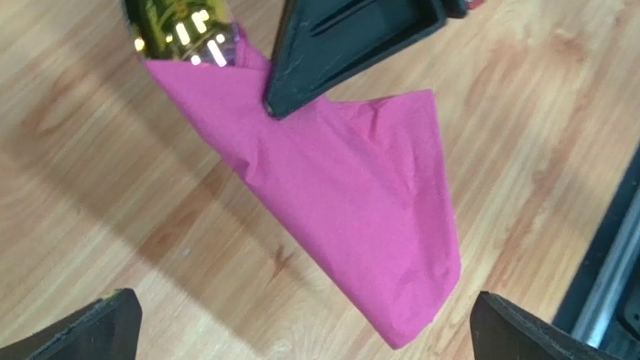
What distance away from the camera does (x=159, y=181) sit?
1.163 ft

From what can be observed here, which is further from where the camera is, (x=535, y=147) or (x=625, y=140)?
(x=625, y=140)

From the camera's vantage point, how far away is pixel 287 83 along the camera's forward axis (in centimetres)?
25.4

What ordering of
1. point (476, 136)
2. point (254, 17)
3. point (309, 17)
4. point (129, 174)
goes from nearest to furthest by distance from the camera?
1. point (309, 17)
2. point (129, 174)
3. point (254, 17)
4. point (476, 136)

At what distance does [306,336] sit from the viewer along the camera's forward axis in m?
0.369

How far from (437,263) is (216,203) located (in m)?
0.143

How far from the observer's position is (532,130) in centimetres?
51.2

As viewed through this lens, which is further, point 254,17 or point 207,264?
point 254,17

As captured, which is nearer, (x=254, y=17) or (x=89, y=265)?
(x=89, y=265)

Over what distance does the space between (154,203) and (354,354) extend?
6.27 inches

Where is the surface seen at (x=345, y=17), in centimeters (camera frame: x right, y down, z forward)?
(1.0, -6.5, 24.8)

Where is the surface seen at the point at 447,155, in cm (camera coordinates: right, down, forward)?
(9.7, -1.8, 46.2)

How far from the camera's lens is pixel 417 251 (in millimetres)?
292

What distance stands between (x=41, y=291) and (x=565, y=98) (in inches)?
17.87

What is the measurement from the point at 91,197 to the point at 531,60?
1.282 feet

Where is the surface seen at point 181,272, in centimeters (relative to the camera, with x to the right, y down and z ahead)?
(-8.2, 5.5, 34.6)

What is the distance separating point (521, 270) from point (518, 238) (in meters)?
0.026

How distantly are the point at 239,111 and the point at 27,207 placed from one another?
14.9cm

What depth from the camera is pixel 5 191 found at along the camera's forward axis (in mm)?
315

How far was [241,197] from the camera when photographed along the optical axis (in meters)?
0.376

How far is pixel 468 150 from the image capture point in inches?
18.63

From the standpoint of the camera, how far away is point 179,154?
1.199 ft

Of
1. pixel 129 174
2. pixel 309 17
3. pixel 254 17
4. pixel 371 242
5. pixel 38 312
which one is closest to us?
pixel 309 17
